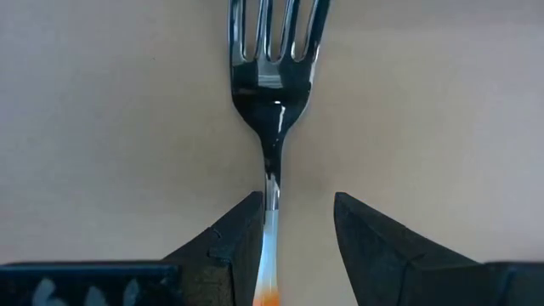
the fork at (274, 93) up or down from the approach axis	up
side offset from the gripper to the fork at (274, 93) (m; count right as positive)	-0.010
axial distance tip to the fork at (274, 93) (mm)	8
